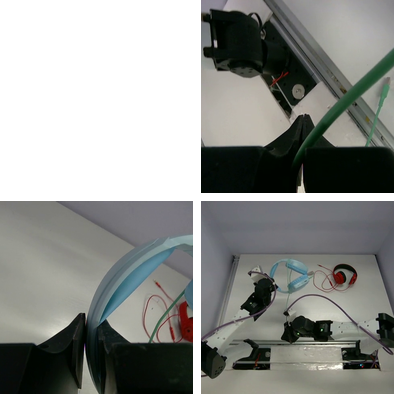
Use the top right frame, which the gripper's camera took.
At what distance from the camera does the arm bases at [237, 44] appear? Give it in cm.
22.7 centimeters
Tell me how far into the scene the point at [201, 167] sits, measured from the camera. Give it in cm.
3.2 centimeters
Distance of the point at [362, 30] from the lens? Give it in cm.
24.2 centimeters
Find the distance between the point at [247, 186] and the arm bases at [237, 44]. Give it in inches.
9.0 inches
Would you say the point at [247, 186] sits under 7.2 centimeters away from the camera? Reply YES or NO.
YES
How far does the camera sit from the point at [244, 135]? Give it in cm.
43.8 centimeters
